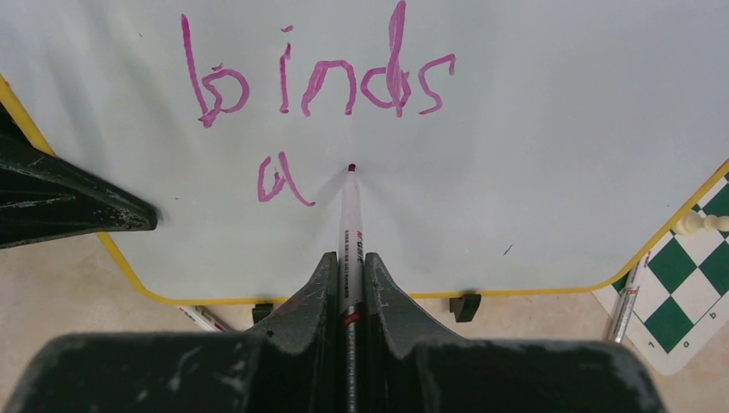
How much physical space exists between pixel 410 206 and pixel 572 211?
0.327 ft

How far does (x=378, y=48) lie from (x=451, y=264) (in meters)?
0.157

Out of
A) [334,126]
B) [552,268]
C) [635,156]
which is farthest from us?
[552,268]

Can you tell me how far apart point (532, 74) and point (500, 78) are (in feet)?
0.045

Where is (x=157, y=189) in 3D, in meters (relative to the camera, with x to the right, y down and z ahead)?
(-0.105, -0.010, 0.188)

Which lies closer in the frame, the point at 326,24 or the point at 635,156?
the point at 326,24

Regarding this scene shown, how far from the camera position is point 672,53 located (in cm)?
15.4

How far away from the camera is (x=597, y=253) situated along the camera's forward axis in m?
0.255

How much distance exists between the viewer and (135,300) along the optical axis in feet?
0.913

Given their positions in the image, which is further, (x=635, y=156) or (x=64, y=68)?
(x=635, y=156)

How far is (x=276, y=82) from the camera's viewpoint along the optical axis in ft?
0.497

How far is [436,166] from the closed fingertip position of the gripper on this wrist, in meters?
0.071

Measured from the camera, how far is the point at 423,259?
0.246 m

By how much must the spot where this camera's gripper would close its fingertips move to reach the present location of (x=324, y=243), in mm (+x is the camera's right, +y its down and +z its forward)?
(-20, 0, 78)

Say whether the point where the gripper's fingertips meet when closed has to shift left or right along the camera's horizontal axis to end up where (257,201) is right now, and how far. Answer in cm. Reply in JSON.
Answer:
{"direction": "left", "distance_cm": 5.3}

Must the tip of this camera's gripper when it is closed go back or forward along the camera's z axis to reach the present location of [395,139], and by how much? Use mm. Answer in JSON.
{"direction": "forward", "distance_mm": 27}

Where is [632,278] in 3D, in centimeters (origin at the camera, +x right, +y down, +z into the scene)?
(23.3, 6.0, 32.0)

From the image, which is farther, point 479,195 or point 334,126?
point 479,195

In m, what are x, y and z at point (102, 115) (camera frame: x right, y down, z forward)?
(-0.112, -0.040, 0.157)

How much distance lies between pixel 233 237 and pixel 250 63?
108 mm

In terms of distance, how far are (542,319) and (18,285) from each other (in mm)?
411

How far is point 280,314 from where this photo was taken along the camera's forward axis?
8.2cm

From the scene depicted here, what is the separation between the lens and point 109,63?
14.1cm

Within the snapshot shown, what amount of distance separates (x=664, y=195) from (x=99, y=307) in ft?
1.278

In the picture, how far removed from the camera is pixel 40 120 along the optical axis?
0.156 m

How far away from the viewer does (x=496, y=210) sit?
0.216 metres

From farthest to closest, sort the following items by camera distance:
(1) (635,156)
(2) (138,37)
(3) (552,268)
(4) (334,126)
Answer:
(3) (552,268) > (1) (635,156) > (4) (334,126) > (2) (138,37)
